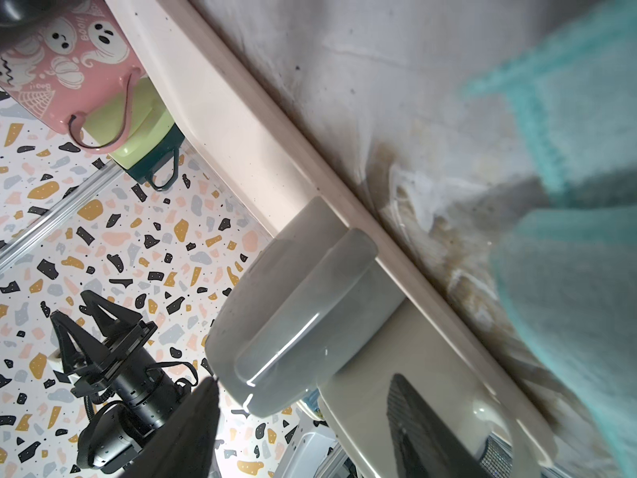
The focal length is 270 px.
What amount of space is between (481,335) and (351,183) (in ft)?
0.31

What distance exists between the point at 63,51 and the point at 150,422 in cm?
43.1

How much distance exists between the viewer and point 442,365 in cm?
14.4

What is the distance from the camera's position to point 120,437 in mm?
357

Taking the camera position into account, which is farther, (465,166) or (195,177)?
(195,177)

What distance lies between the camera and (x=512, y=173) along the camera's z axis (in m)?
0.07

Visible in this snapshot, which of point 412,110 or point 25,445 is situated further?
point 25,445

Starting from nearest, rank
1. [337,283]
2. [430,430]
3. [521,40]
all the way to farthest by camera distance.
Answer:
[521,40], [430,430], [337,283]

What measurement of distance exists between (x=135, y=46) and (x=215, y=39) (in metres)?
0.16

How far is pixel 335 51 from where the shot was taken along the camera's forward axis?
0.08m

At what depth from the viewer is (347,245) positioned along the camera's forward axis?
109 mm

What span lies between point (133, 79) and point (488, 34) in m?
0.35

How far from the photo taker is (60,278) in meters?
0.71

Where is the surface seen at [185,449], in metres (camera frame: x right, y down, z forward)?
(-0.034, 0.051, 0.067)

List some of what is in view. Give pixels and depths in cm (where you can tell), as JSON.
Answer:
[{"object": "cream tray", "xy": [423, 393]}, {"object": "grey mug", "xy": [299, 306], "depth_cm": 11.0}]

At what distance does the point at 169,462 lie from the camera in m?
0.06

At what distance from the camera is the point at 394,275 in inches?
4.85

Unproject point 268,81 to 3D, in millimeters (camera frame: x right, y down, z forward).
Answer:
(-23, -65, 117)
